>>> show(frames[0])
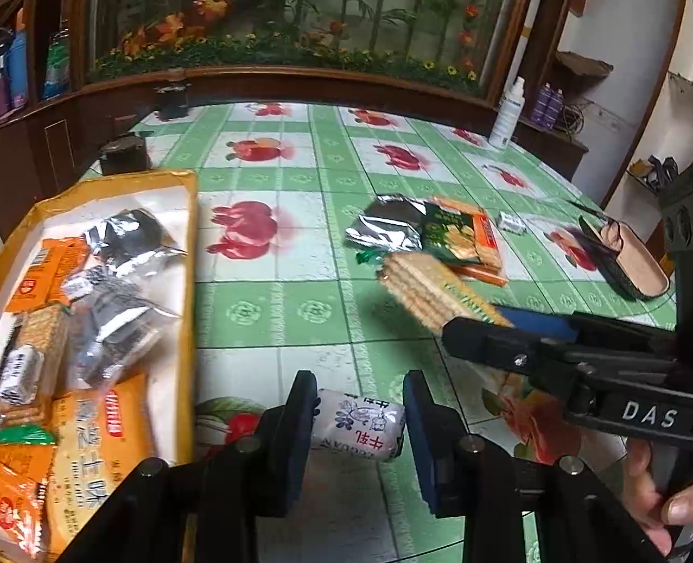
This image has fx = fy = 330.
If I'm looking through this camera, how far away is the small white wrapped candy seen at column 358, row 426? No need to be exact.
Approximately 11 cm.
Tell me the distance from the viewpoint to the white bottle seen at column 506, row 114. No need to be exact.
Approximately 60 cm.
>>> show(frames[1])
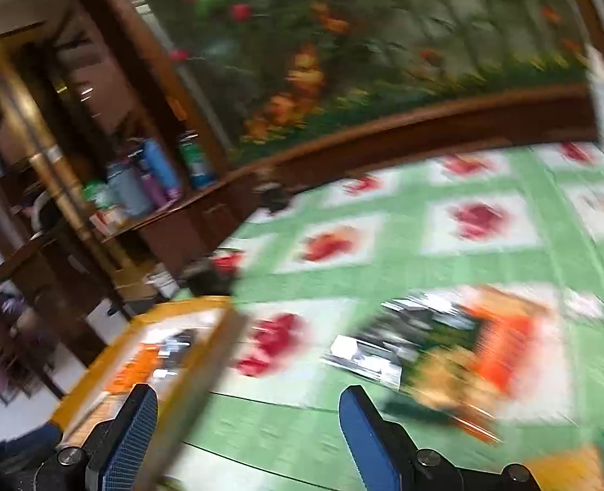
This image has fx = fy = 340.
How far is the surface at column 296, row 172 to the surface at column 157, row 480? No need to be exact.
Approximately 133 cm.
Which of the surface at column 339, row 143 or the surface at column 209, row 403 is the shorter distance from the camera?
The surface at column 209, row 403.
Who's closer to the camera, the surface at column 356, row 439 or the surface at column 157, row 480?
The surface at column 356, row 439.
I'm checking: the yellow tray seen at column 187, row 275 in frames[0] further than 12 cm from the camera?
Yes.
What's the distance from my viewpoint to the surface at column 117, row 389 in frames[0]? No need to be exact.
Approximately 14 cm.
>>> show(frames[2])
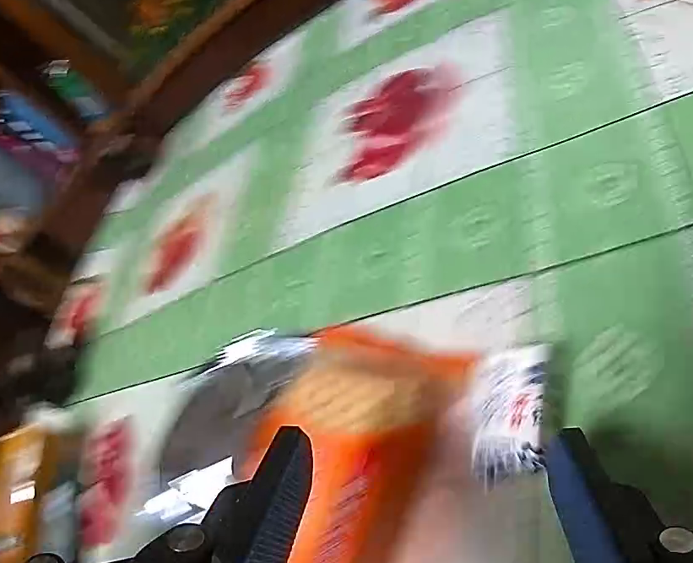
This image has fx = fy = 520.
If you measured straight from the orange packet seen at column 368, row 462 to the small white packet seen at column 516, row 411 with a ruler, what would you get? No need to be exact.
Approximately 5 cm.
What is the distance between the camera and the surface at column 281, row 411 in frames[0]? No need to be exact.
Approximately 10 cm.
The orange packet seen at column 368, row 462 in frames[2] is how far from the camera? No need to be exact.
Approximately 15 cm.
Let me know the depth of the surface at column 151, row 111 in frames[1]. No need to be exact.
Approximately 151 cm.
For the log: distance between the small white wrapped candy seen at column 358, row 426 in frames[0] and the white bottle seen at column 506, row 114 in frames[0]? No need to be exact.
Approximately 73 cm.
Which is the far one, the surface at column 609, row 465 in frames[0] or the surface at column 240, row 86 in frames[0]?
The surface at column 240, row 86 in frames[0].
